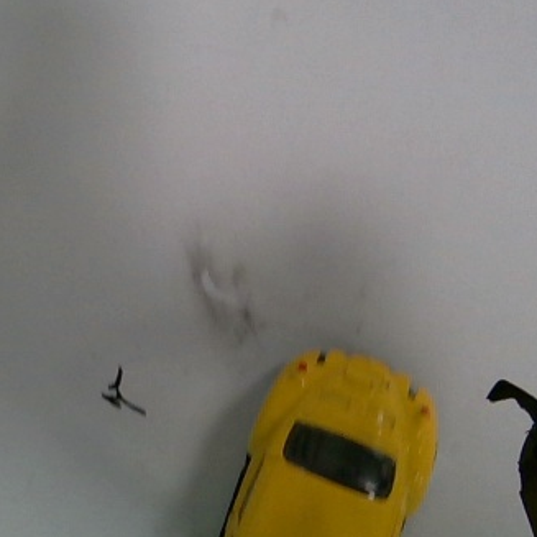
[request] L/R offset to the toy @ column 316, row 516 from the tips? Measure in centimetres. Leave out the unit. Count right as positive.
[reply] 2.3
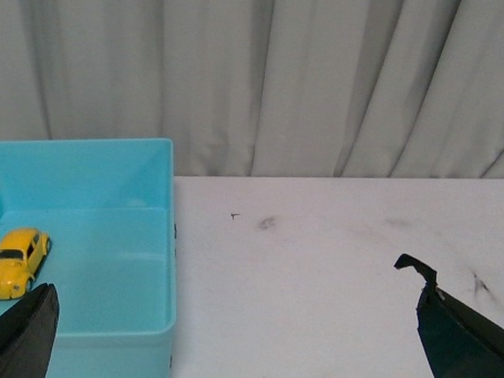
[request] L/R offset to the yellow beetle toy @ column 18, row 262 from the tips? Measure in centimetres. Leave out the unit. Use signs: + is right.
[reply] -18.2
